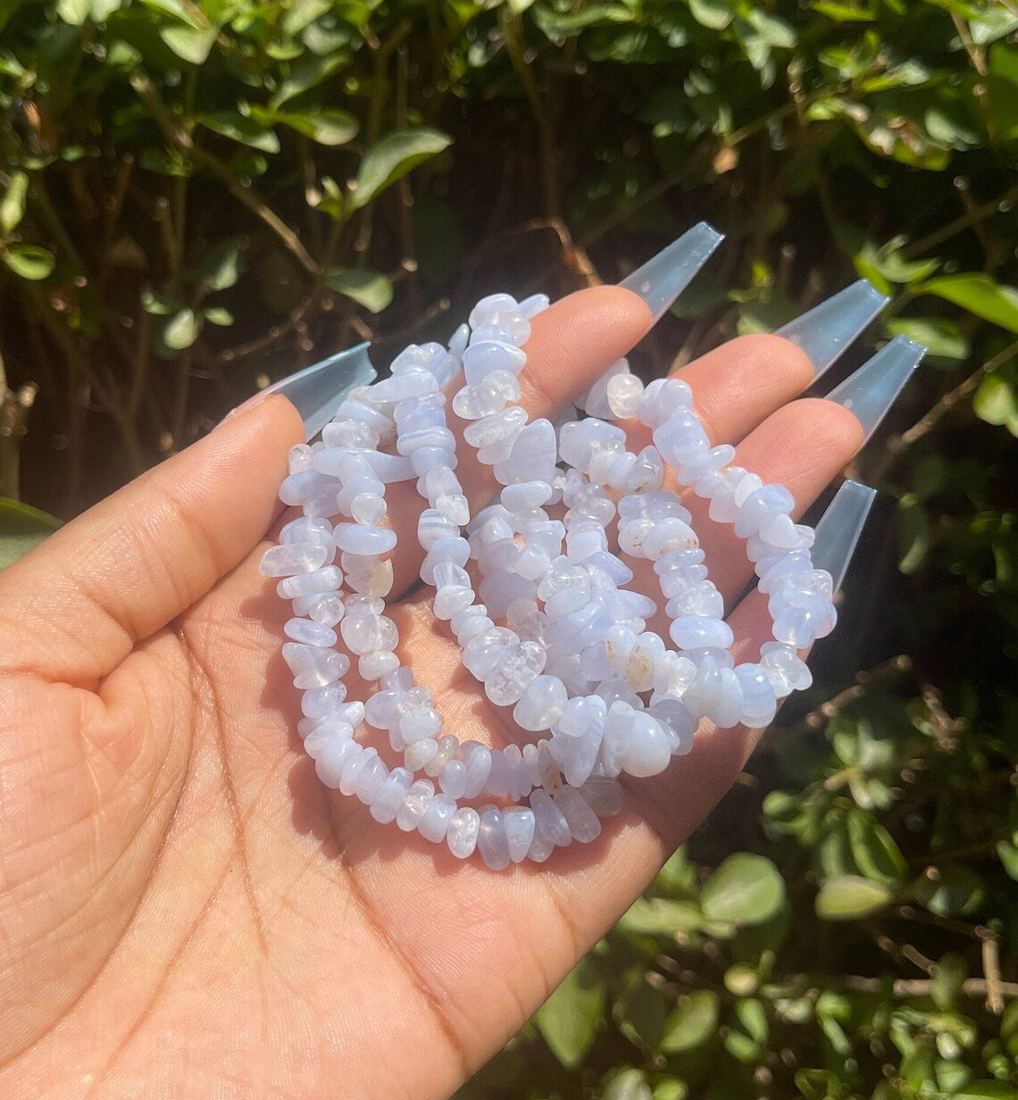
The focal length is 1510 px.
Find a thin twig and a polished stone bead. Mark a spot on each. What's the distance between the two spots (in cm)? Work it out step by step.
Thin twig: at (223, 175), depth ≈ 28.4 cm
Polished stone bead: at (294, 559), depth ≈ 26.2 cm
Offset across the image ≈ 7.4 cm
Depth offset = 28.4 − 26.2 = 2.2 cm
Distance = √(offset across the image² + depth offset²) = √(7.4² + 2.2²) = 7.7 cm
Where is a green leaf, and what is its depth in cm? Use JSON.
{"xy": [572, 1014], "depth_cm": 27.5}
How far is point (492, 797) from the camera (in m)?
0.272
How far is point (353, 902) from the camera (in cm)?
25.5
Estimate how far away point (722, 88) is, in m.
0.281
